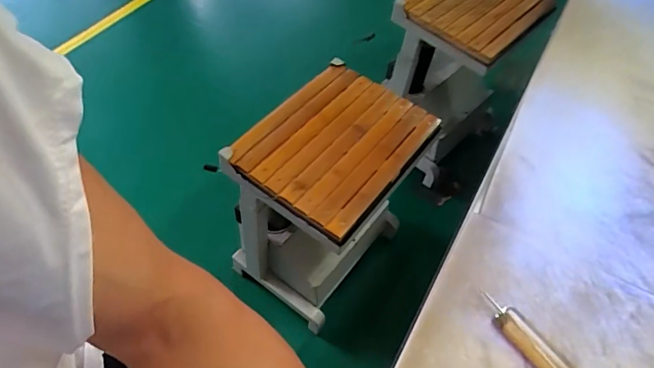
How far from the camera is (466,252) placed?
0.488 metres

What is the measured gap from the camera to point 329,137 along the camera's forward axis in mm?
921

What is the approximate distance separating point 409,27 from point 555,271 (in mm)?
854

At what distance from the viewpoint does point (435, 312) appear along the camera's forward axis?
451 millimetres

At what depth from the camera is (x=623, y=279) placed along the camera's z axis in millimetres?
484

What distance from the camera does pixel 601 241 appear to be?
1.682 feet

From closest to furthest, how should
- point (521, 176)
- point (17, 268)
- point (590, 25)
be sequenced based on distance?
point (17, 268)
point (521, 176)
point (590, 25)

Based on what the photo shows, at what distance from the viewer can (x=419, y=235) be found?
4.018 ft

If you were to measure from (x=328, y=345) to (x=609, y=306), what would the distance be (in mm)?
795

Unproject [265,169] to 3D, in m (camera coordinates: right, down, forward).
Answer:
(-0.116, -0.027, 0.880)

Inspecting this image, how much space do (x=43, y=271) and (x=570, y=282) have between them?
1.533 feet

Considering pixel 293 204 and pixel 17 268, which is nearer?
pixel 17 268

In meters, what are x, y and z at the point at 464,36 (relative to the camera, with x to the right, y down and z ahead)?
(0.340, -0.364, 1.144)

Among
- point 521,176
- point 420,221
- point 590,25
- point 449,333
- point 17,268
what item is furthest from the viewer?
point 420,221

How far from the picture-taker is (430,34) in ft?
3.814

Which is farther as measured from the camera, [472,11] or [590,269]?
[472,11]

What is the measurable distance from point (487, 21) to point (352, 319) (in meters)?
0.833

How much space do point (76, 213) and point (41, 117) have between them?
0.053 meters

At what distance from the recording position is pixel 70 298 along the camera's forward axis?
25.6 cm

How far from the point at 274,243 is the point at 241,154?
29.4 centimetres

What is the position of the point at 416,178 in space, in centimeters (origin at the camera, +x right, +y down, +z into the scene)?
(29.1, -1.7, 151.4)

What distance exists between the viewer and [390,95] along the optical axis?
1.016 m

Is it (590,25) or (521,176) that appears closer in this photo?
(521,176)
